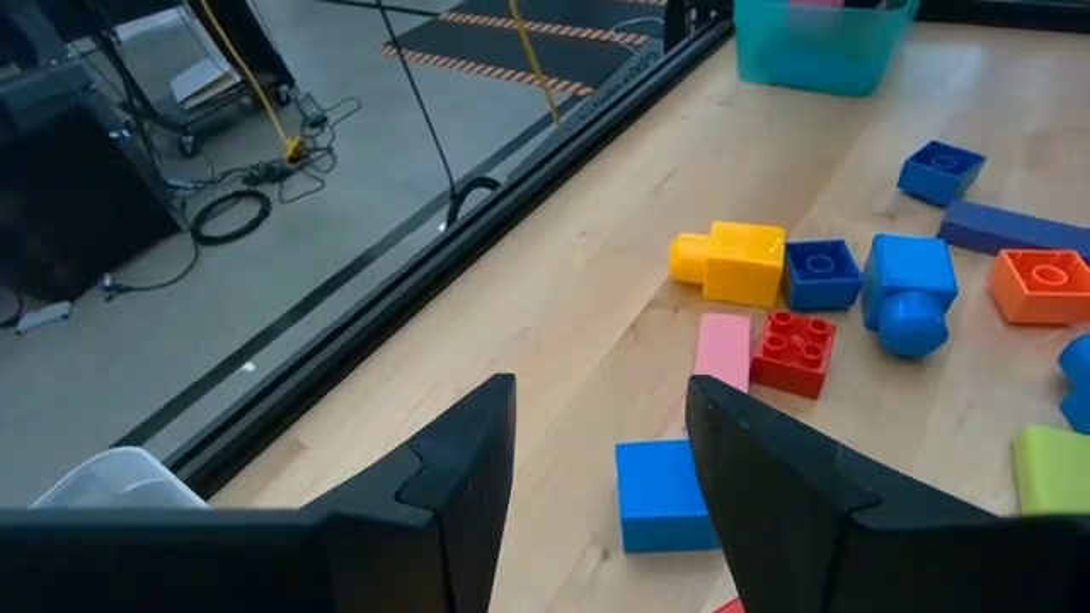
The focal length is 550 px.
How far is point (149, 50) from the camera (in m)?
2.88
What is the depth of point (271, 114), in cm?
253.0
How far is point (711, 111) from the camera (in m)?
0.45
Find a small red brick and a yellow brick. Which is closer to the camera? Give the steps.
Small red brick: pixel (796, 348), depth ≈ 25.3 cm
Yellow brick: pixel (733, 257), depth ≈ 28.1 cm
Compare the depths: 25.3 < 28.1
Closer to the camera: small red brick
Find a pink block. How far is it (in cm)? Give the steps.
Position in the image: (721, 348)
Edge pixels: (697, 348), (749, 353)
Apparent size = √((749 − 697)² + (353 − 348)²) = 52 px
Physical size ≈ 2.4 cm
Distance = focal length × physical size / apparent size = 550 × 2.4 / 52 = 25.4 cm
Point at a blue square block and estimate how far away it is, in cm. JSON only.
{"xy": [661, 494], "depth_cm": 19.9}
